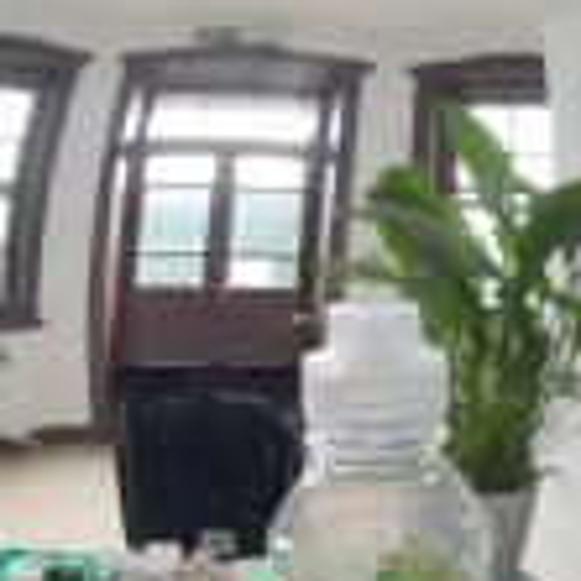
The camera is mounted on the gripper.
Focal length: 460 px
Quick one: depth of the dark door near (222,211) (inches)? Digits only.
143.0
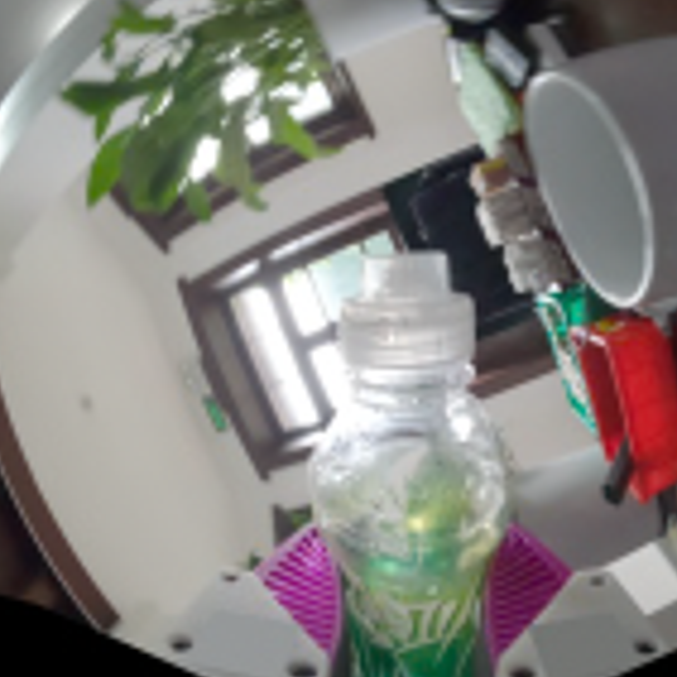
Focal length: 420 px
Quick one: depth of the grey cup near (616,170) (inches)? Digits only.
4.5
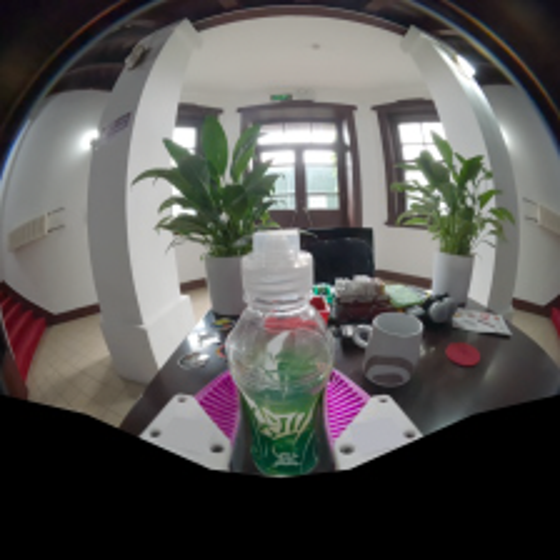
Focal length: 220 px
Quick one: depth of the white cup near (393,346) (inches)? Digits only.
10.3
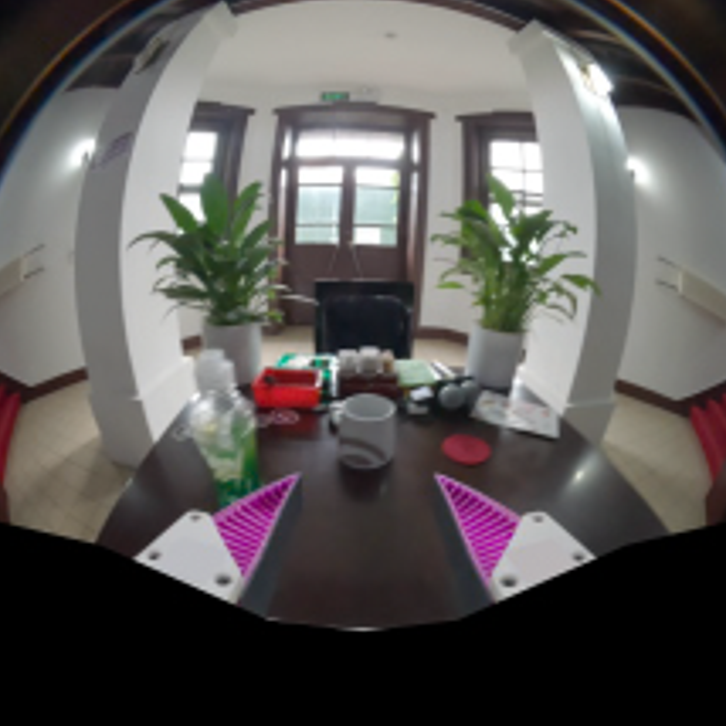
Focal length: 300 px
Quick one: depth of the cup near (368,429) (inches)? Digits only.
16.8
